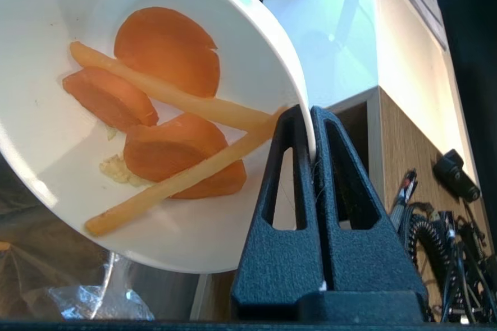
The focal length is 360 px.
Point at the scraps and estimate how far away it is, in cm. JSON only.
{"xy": [165, 53], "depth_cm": 14.7}
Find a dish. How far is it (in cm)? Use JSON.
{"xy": [25, 113], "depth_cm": 13.9}
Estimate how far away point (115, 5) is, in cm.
14.1
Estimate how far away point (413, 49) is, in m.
0.646
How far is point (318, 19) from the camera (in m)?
0.712
